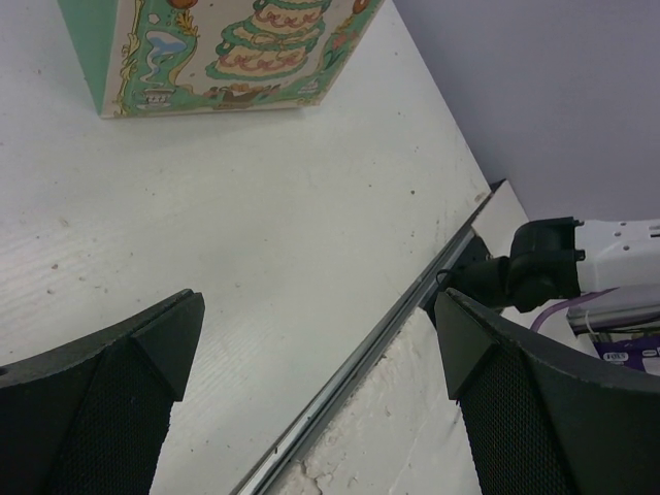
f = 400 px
Query: Which of the surface at [107, 154] and the surface at [496, 432] is at the front, depth-wise?
Result: The surface at [496, 432].
Query: How far away does the surface at [146, 342] sit from the point where this was shot? A rough figure will do.
Result: 104 mm.
Query: Can you measure the surface at [197, 152] to the surface at [242, 399]? A rough figure will do.
Result: 200 mm.
Query: what is distance of the surface at [642, 334] to the camera
A rough figure will do.
Result: 748 mm.
